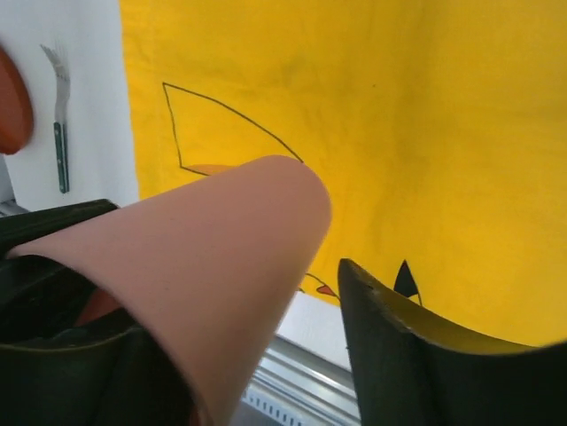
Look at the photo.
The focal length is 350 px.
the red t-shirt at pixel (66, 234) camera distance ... Not in frame
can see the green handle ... True
